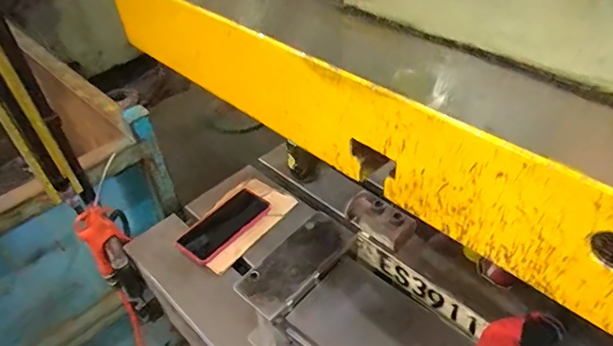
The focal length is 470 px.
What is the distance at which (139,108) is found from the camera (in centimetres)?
106.0

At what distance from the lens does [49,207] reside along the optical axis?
0.96 m

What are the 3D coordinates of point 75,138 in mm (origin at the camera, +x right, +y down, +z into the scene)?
(-705, -104, 1443)

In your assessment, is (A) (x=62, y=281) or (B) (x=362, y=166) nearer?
(B) (x=362, y=166)

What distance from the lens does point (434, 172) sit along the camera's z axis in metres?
0.29

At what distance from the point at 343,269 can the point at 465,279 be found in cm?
16.0

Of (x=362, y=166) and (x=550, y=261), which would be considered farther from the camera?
(x=362, y=166)

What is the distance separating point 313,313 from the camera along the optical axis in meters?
0.57

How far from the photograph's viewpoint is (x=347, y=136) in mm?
339

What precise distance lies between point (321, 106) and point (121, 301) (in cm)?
113.7

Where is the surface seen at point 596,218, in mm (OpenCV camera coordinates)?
(137, 22, 223)

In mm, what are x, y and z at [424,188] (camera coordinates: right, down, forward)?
(76, 10, 303)

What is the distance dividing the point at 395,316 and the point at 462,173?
355 mm

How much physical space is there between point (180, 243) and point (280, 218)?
0.584ft

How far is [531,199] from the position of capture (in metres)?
0.25

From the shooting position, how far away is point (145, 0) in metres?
0.51

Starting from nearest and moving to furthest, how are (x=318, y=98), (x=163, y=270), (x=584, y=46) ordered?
(x=584, y=46), (x=318, y=98), (x=163, y=270)

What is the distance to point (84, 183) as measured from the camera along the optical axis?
3.236ft

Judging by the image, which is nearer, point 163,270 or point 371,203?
point 371,203

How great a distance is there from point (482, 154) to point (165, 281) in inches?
25.62

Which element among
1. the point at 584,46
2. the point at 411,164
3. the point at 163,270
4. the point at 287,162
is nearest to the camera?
the point at 584,46

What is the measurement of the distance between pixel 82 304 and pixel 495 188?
1.20 m

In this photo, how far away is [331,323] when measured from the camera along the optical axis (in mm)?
556
